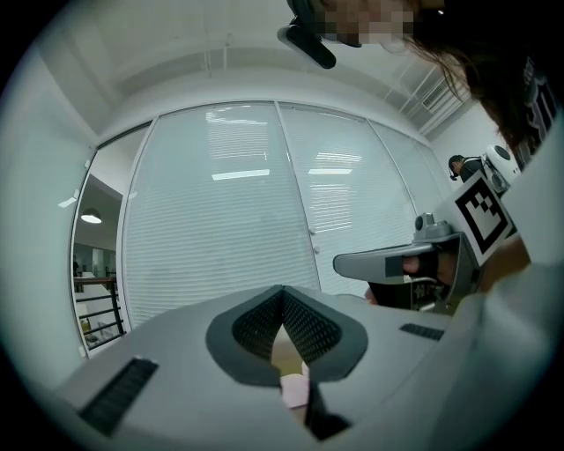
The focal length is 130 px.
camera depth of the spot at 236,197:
67 cm
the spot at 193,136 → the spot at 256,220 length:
77 cm
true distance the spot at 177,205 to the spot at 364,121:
190 cm
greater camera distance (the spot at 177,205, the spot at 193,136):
the spot at 193,136
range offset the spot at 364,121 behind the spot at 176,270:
60 cm
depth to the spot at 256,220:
65 cm
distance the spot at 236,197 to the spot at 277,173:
27 cm
